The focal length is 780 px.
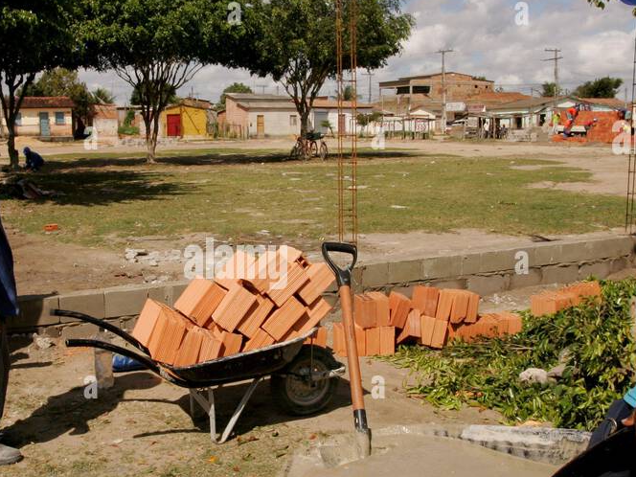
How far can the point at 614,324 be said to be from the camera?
18.4ft

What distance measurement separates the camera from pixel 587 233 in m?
11.8

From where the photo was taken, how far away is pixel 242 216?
13540mm

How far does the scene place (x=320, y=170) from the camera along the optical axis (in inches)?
1029

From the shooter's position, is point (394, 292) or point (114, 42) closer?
point (394, 292)

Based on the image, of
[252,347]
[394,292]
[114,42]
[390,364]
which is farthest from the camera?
[114,42]

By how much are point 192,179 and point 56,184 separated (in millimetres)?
3835

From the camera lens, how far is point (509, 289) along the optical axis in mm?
8816

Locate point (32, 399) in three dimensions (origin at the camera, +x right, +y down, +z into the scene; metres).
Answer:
(-2.05, 1.15, 5.34)

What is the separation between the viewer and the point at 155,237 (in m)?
11.3

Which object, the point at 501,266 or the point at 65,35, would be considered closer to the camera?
the point at 501,266

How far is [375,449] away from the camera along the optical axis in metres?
3.44

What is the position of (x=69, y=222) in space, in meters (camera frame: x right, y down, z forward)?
(-4.22, -0.28, 12.96)

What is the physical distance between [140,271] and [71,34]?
39.0 ft

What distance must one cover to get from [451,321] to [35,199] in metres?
12.5

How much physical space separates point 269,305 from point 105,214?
977 cm

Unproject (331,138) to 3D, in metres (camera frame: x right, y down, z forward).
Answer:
(0.80, -6.39, 51.47)

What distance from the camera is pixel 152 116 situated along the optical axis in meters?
33.4

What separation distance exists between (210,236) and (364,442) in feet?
26.6

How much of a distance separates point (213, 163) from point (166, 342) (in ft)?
88.6

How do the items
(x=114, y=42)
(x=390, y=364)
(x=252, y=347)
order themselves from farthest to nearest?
(x=114, y=42) > (x=390, y=364) > (x=252, y=347)

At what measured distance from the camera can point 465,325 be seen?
692 centimetres

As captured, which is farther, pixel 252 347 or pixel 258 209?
pixel 258 209
